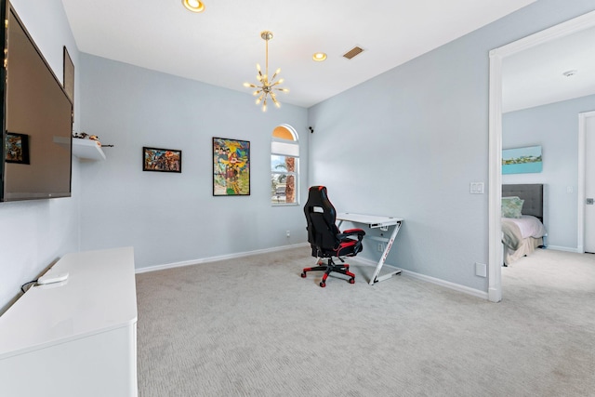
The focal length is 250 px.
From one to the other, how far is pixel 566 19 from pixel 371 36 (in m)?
1.65

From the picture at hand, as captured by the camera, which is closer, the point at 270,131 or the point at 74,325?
the point at 74,325

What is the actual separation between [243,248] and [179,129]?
7.19 ft

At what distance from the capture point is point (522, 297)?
269cm

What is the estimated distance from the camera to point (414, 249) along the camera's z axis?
3.36m

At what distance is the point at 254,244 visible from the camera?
15.0 ft

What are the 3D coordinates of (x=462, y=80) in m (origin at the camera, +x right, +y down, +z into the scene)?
(1.87, -1.34, 2.85)

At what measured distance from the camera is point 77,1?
7.59 feet

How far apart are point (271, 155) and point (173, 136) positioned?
1757mm

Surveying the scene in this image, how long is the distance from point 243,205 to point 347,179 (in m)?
1.89

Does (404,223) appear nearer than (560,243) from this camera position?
Yes

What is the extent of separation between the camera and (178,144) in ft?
12.5

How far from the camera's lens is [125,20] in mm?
2574

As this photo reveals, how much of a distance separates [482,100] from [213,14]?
9.56 feet

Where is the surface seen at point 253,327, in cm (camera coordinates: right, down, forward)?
(-37, 109, 213)

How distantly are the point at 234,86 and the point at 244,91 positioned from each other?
244 mm

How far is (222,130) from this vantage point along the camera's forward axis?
4.22m

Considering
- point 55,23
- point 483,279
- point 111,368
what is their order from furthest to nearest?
point 483,279
point 55,23
point 111,368

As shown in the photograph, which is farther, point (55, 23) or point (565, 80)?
point (565, 80)

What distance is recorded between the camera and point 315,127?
5117 mm

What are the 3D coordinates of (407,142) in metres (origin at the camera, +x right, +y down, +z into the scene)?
(1.51, -0.76, 3.44)

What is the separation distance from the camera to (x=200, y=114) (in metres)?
4.01

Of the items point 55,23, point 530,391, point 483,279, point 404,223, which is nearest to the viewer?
point 530,391
